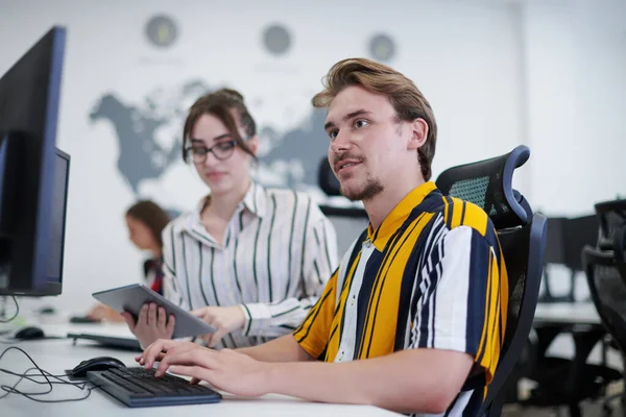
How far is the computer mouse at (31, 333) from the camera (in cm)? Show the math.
Endpoints: (13, 336), (45, 334)
Actual span ~ 9.5 cm
Apparent span = sqrt((45 - 13)**2 + (336 - 334)**2) = 32 px
Focal length ~ 640 px
Depth = focal length * actual span / apparent span = 640 * 9.5 / 32 = 190.0 cm
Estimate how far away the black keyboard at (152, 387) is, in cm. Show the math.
Endpoints: (87, 372), (221, 400)
Actual span ~ 20.4 cm
Apparent span = sqrt((221 - 87)**2 + (400 - 372)**2) = 137 px
Depth = focal length * actual span / apparent span = 640 * 20.4 / 137 = 95.3 cm
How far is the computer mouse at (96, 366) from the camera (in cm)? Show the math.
Endpoints: (67, 373), (118, 359)
Actual span ~ 10.0 cm
Apparent span = sqrt((118 - 67)**2 + (373 - 359)**2) = 53 px
Depth = focal length * actual span / apparent span = 640 * 10.0 / 53 = 120.8 cm
